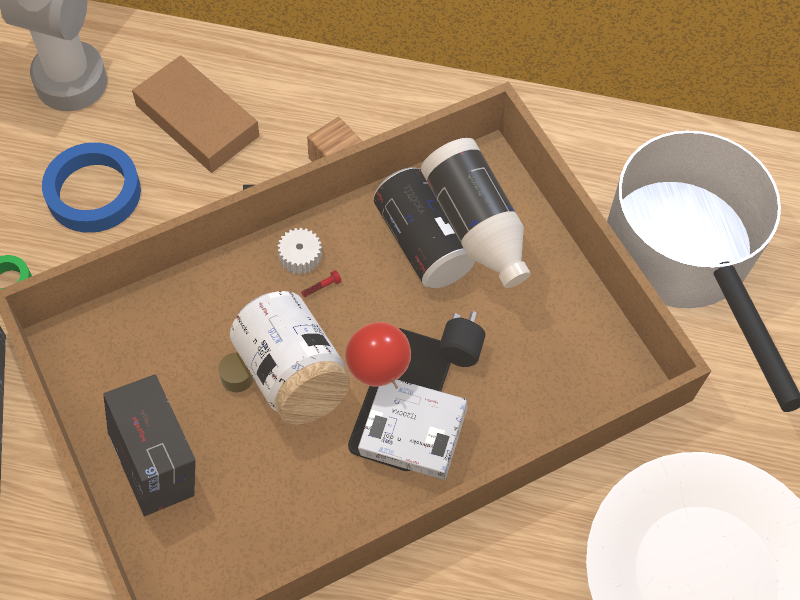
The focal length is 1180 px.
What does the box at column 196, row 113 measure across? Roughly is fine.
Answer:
8 centimeters
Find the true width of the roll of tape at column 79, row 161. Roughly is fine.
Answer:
10 centimeters
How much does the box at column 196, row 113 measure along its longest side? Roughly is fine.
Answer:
14 centimeters
